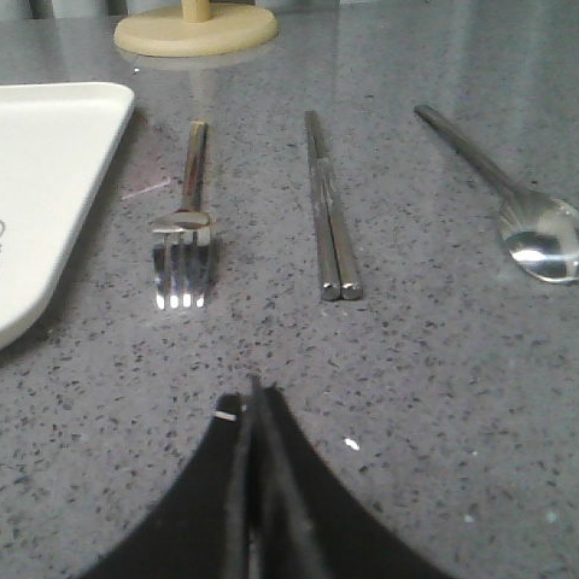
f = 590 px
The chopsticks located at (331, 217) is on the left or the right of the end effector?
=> right
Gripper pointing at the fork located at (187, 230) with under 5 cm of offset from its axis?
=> yes
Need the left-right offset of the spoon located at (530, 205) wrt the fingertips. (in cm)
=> 11.5 cm right
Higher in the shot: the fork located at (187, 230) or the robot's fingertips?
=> the fork located at (187, 230)
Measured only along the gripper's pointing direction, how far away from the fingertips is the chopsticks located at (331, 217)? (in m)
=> 0.160 m
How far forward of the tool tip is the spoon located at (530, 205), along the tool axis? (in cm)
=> 14.5 cm
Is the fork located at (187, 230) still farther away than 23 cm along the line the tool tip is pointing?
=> no
